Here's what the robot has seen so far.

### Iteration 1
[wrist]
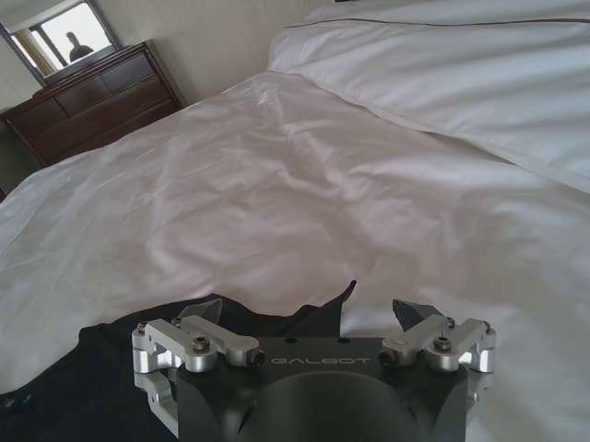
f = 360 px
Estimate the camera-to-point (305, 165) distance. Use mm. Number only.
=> 599
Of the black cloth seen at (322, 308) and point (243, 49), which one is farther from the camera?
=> point (243, 49)

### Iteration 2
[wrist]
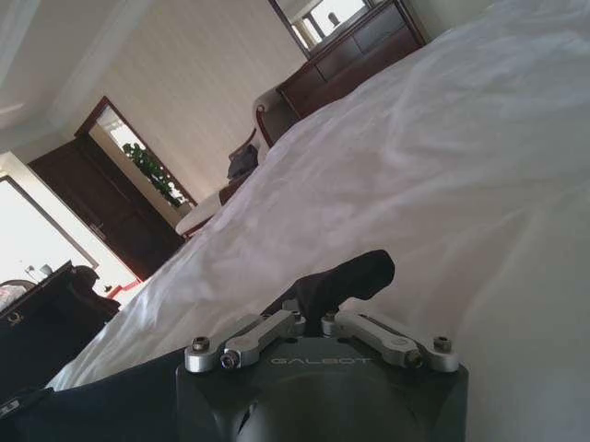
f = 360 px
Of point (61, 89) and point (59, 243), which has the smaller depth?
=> point (61, 89)
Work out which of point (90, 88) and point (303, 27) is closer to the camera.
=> point (303, 27)
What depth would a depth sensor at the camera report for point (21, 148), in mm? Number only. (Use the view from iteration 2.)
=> 4205
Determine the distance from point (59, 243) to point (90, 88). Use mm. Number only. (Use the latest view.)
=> 2123
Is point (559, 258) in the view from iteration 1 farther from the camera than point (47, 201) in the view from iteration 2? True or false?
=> False.
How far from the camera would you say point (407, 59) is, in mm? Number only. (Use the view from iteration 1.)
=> 563
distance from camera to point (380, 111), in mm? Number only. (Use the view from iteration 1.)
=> 611
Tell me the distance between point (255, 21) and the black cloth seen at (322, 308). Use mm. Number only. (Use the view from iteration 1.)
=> 3221
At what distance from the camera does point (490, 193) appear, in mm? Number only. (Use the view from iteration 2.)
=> 289
